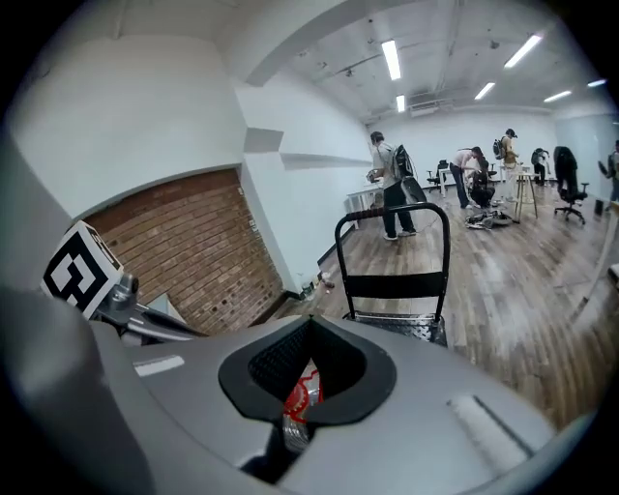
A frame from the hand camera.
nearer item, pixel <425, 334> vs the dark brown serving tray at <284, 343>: Not in this picture.
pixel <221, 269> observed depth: 1.02 metres.
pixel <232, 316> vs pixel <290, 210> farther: Pixel <290, 210>.
